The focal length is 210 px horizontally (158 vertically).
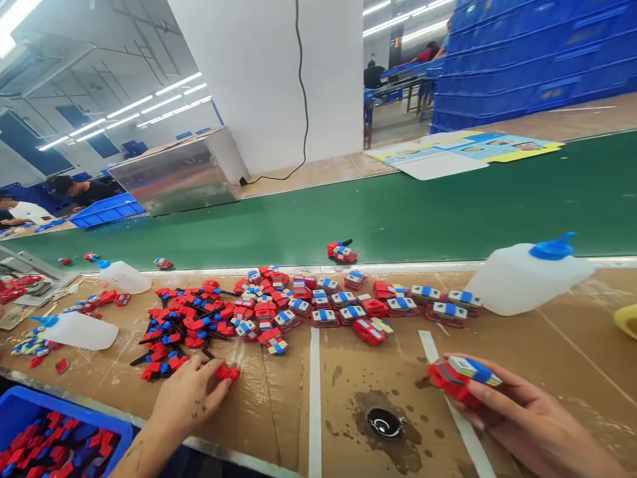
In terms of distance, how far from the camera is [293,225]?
5.103 feet

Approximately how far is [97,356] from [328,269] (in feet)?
2.171

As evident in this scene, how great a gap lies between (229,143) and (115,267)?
0.966 meters

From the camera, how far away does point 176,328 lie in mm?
396

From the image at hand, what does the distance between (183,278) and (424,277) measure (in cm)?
62.6

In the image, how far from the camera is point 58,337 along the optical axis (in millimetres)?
294

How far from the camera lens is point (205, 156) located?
0.803 metres

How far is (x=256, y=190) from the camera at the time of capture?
3.693 feet

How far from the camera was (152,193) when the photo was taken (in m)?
1.585

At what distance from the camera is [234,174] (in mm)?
991

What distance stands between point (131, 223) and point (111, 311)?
95.9 cm

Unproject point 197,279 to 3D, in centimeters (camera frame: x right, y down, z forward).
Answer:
(-35.7, 16.5, 55.7)

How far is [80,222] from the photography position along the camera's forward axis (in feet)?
3.443

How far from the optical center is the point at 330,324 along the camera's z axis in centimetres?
43.0

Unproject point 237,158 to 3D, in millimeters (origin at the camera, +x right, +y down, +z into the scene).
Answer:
(-424, -584, 1061)

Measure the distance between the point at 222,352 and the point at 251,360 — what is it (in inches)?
2.73

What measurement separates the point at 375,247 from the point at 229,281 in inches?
46.04

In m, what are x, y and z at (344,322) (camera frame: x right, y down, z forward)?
(0.043, 0.205, 0.432)
